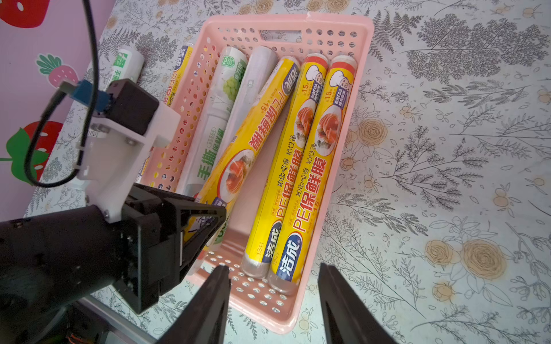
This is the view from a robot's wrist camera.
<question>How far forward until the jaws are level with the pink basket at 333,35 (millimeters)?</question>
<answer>245 mm.</answer>
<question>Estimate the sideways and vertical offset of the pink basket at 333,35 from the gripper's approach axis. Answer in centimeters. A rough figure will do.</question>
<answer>Right: 8 cm, then up: 12 cm.</answer>
